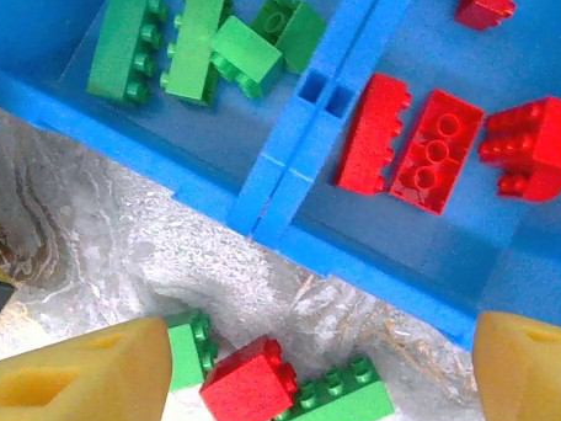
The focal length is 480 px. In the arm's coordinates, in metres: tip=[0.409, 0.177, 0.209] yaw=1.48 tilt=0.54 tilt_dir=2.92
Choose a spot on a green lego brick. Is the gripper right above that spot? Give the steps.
Green lego brick: at (345, 401)
Going straight down, the gripper lands at: (299, 260)
Gap right in the image ≈ 0.023 m
Gap up in the image ≈ -0.077 m
Image right, in the arm's axes = (cos(yaw), sin(yaw)) = (cos(1.48), sin(1.48)) = (0.091, 0.996)
Image up, in the arm's axes = (-sin(yaw), cos(yaw)) = (-0.996, 0.091)
Move = gap right · image right + gap up · image up = 0.023 · (0.091, 0.996) + (-0.077) · (-0.996, 0.091) = (0.079, 0.016) m
New position = tip + move = (0.409, 0.177) + (0.079, 0.016) = (0.488, 0.193) m
Distance to move = √(0.079² + 0.016²) = 0.081 m
Lined up (within 0.02 m)? 0.081 ≥ 0.02, so no
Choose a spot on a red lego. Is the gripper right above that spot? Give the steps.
Red lego: at (443, 137)
Going straight down, the gripper lands at: (299, 260)
Gap right in the image ≈ 0.082 m
Gap up in the image ≈ 0.062 m
Image right, in the arm's axes = (cos(yaw), sin(yaw)) = (cos(1.48), sin(1.48)) = (0.091, 0.996)
Image up, in the arm's axes = (-sin(yaw), cos(yaw)) = (-0.996, 0.091)
Move = gap right · image right + gap up · image up = 0.082 · (0.091, 0.996) + 0.062 · (-0.996, 0.091) = (-0.054, 0.087) m
New position = tip + move = (0.409, 0.177) + (-0.054, 0.087) = (0.355, 0.264) m
Distance to move = √((-0.054)² + 0.087²) = 0.102 m
Lined up (within 0.02 m)? 0.102 ≥ 0.02, so no
